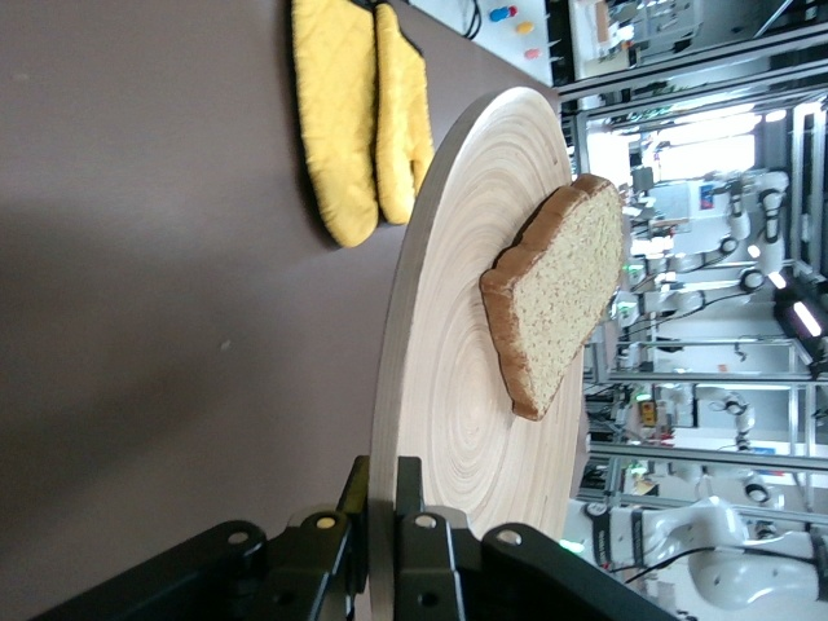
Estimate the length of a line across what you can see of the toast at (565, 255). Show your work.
True size ≈ 13.4 cm
Edge pixels: (499, 369), (608, 181)
Size in the image = √((608 − 499)² + (369 − 181)²) = 217 px
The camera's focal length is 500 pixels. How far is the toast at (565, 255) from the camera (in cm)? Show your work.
Depth = focal length × true size ÷ size in the image = 500 × 13.4 ÷ 217 = 30.9 cm
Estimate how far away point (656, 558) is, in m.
0.994
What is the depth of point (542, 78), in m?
1.359
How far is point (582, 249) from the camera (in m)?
0.301
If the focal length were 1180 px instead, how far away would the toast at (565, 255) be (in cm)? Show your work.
Depth = focal length × true size ÷ size in the image = 1180 × 13.4 ÷ 217 = 72.9 cm
